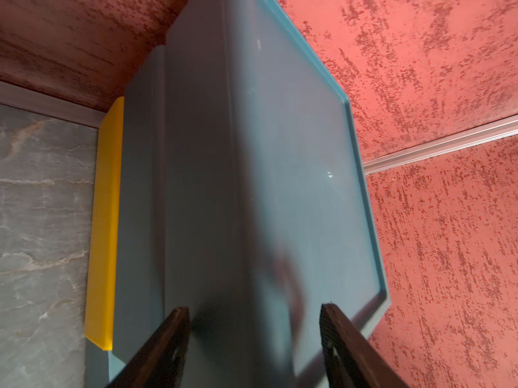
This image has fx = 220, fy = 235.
lateral move to align with the yellow strip seen at column 103, row 245: 13.0 cm to the left
the yellow strip seen at column 103, row 245 forward distance from tips along the gripper's axis: 8.4 cm
